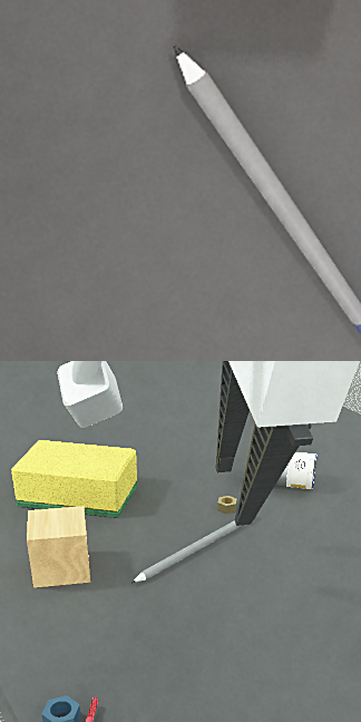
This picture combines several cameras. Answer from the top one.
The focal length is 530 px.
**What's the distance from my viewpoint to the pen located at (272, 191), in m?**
Approximately 0.166 m.

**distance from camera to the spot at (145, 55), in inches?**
Approximately 6.0 in.

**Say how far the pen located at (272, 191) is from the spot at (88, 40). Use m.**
Approximately 0.073 m.

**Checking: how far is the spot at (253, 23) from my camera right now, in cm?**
Approximately 15.3 cm.

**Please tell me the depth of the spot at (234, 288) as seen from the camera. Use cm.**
Approximately 18.4 cm.

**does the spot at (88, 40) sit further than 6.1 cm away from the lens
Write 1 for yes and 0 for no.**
1

